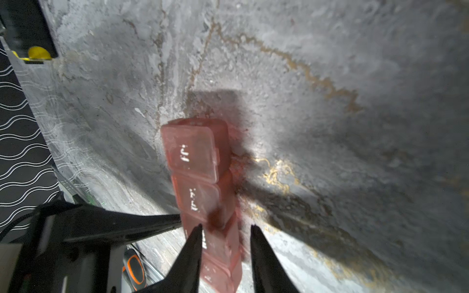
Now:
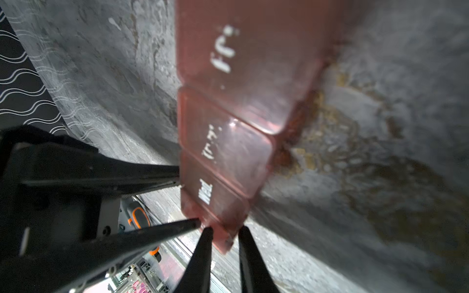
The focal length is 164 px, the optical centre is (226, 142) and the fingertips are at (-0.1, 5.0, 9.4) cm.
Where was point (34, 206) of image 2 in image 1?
[69, 259]
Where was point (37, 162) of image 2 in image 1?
[75, 223]
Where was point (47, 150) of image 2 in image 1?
[82, 213]
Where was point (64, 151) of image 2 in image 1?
[95, 213]
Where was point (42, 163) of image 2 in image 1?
[79, 224]
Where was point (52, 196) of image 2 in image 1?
[80, 249]
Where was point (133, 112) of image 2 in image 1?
[144, 171]
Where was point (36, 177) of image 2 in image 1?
[75, 235]
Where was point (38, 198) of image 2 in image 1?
[72, 251]
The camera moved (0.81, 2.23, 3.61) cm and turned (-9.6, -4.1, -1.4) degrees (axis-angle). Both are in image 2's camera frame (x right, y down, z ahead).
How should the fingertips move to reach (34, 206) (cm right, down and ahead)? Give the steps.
Same point in image 1: (69, 259)
Lens distortion: small
Corrected for the turn = (69, 259) rotated by (9.6, 4.1, 1.4) degrees = (101, 213)
Parallax in x = 101 - 34 = 67 px
Pixels from centre = 101 - 226 = -125 px
Depth = (focal length * move right - pixels from centre * move ahead) / parallax = (164 * 0.81 - (-125) * 3.61) / 67 = (132.84 - (-451.25)) / 67 = 584.09 / 67 = 8.7 cm
Right of the camera ≈ -10.2 cm
Down from the camera ≈ 3.2 cm
Offset = (right, down, depth) - fingertips = (-10.2, 3.2, 8.7) - (-0.1, 5.0, 9.4) = (-10.1, -1.8, -0.7) cm
Between the fingers? no
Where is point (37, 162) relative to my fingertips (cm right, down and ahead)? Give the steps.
Same point in image 1: (75, 223)
Lens distortion: small
Corrected for the turn = (75, 223) rotated by (9.6, 4.1, 1.4) degrees = (102, 185)
Parallax in x = 102 - 37 = 65 px
Pixels from centre = 102 - 226 = -124 px
Depth = (focal length * move right - pixels from centre * move ahead) / parallax = (164 * 0.81 - (-124) * 3.61) / 65 = (132.84 - (-447.64)) / 65 = 580.48 / 65 = 8.9 cm
Right of the camera = (x - centre x) * depth / focal length = (37 - 226) * 8.9 / 164 = -10.3 cm
Down from the camera = (y - centre y) * depth / focal length = (162 - 142) * 8.9 / 164 = 1.1 cm
Offset = (right, down, depth) - fingertips = (-10.3, 1.1, 8.9) - (-0.1, 5.0, 9.4) = (-10.2, -3.9, -0.5) cm
Between the fingers? no
